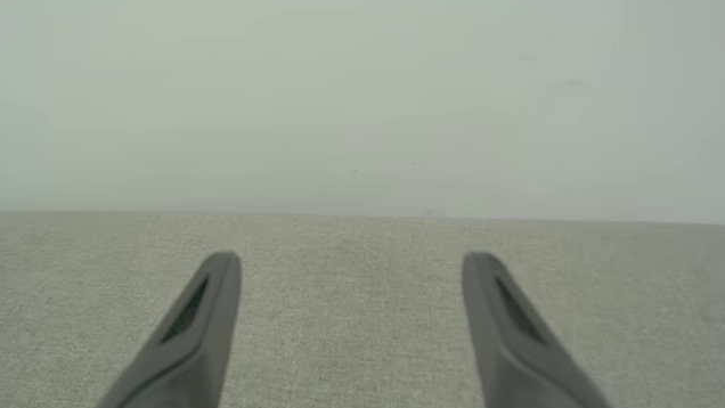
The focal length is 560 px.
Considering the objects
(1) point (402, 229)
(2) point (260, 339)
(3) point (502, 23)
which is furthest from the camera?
(3) point (502, 23)

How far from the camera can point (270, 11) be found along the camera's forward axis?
57.7 cm

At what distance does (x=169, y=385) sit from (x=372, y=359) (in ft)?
0.80

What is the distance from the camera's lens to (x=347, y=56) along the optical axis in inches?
23.27

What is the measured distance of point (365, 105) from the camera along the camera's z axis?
612 mm

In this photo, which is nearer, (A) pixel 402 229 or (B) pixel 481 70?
(A) pixel 402 229

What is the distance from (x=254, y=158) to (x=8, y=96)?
0.30m

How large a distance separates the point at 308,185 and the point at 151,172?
195 mm

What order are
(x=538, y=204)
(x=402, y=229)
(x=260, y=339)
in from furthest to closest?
(x=538, y=204) → (x=402, y=229) → (x=260, y=339)

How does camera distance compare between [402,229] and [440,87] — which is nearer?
[402,229]

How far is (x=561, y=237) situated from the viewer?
0.44 metres

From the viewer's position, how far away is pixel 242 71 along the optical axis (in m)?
0.61

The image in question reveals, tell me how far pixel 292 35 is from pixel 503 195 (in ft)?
0.96

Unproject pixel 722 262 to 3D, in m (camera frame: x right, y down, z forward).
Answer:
(0.263, 0.043, 0.408)

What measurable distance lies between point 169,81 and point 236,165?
0.390ft

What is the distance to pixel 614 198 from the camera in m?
0.64

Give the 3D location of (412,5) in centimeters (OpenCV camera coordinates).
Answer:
(4.9, -19.7, 56.3)

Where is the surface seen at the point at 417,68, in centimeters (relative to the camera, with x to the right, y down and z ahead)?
(5.7, -14.1, 59.1)

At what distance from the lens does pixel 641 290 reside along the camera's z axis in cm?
37.1

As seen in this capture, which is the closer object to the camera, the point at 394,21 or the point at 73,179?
the point at 394,21

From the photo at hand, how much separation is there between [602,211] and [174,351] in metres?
0.64

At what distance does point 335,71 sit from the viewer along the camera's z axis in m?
0.60

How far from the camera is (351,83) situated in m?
0.60
